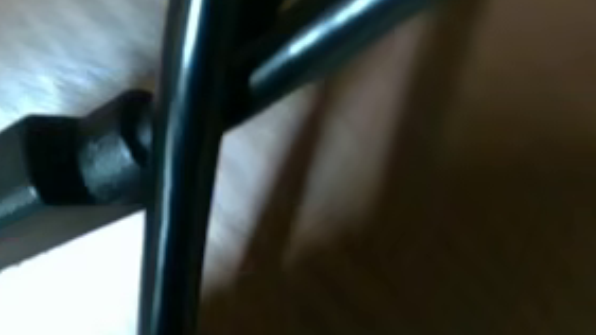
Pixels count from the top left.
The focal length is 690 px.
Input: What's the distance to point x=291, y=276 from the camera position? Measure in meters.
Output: Point x=291, y=276 lies at roughly 0.098 meters from the camera.
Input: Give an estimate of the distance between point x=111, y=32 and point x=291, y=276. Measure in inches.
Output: As the crow flies, point x=111, y=32 to point x=291, y=276 is 1.6 inches.
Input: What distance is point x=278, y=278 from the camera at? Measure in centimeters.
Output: Point x=278, y=278 appears at a camera distance of 9.8 centimeters.
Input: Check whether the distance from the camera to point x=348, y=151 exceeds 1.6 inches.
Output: yes
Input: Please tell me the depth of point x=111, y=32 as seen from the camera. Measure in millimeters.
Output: Point x=111, y=32 has a depth from the camera of 90 millimeters.
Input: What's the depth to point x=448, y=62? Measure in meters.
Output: Relative to the camera, point x=448, y=62 sits at a depth of 0.088 meters.
